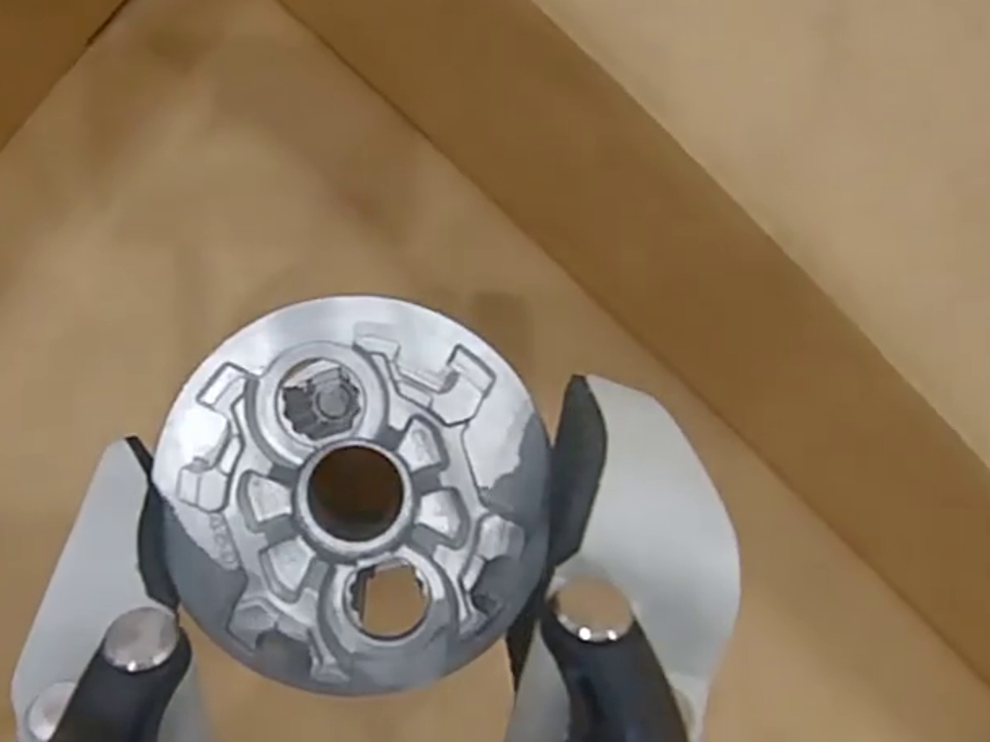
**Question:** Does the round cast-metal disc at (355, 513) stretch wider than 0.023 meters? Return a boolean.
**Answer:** true

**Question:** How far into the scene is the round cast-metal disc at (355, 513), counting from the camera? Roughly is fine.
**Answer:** Maybe 0.11 meters.

